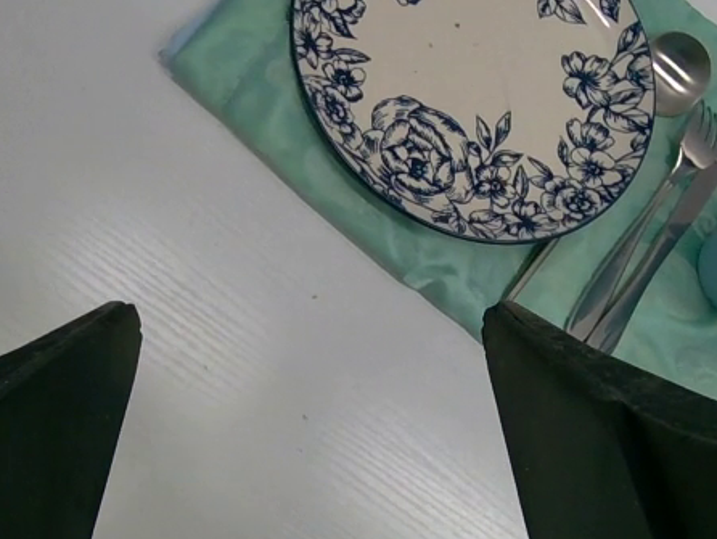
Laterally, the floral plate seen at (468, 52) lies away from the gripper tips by 8.1 cm right.
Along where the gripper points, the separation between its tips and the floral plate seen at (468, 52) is 22.3 cm.
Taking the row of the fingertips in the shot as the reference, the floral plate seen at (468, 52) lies above it.
